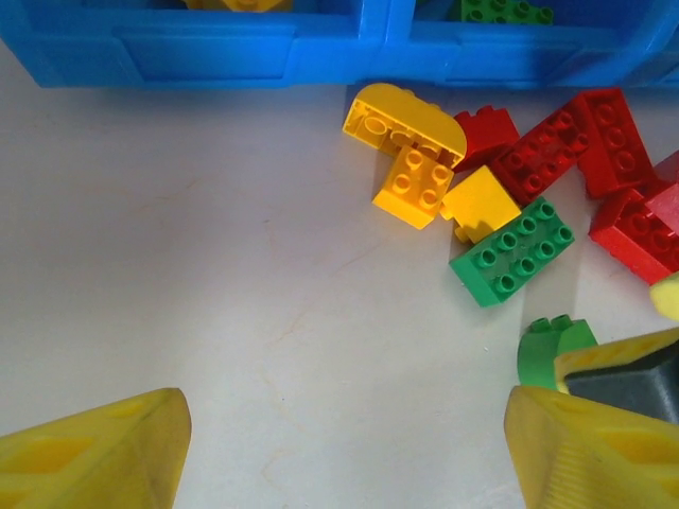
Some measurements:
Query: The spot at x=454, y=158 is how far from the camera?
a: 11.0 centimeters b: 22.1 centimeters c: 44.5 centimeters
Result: b
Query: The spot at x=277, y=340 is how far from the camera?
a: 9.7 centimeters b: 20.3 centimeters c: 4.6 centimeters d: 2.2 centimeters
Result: b
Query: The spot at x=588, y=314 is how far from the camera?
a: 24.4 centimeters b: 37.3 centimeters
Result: a
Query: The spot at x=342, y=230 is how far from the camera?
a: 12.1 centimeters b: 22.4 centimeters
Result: b
